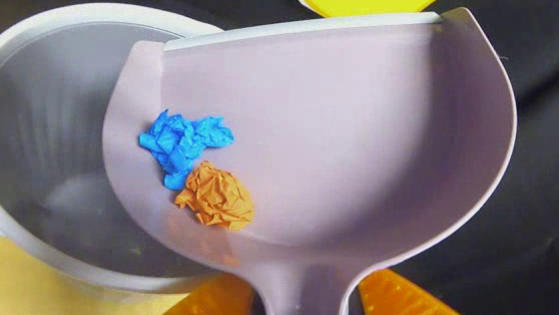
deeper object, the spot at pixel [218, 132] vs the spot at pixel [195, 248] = spot at pixel [218, 132]
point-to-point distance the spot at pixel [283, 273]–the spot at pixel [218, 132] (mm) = 85
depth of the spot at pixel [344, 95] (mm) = 153
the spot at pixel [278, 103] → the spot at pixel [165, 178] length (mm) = 72
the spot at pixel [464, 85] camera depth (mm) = 137
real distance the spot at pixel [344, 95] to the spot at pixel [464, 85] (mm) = 63
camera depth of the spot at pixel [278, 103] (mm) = 159
